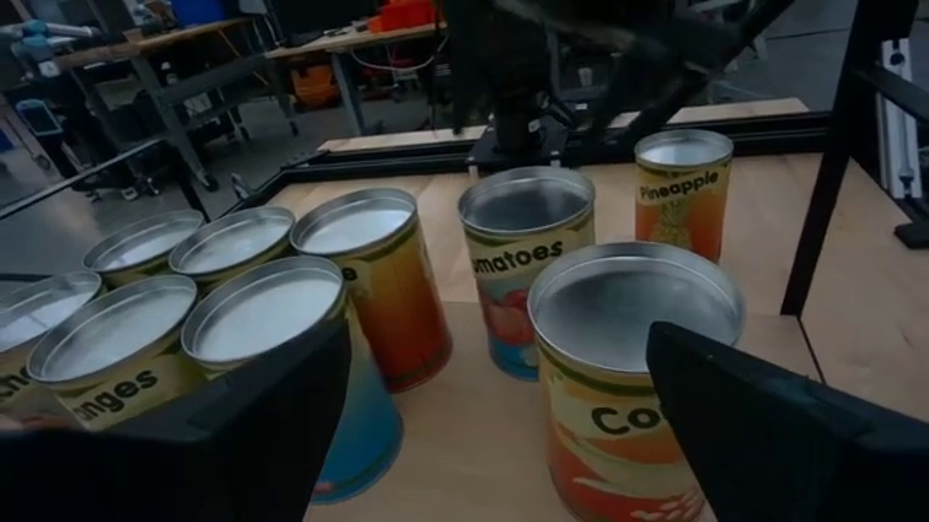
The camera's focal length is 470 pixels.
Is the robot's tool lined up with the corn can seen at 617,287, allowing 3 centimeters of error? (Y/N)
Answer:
N.
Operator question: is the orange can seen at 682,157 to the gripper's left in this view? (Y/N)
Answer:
N.
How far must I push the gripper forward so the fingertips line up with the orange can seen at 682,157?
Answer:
25.2 centimeters.
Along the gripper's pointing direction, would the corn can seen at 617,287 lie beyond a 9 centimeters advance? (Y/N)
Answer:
N.
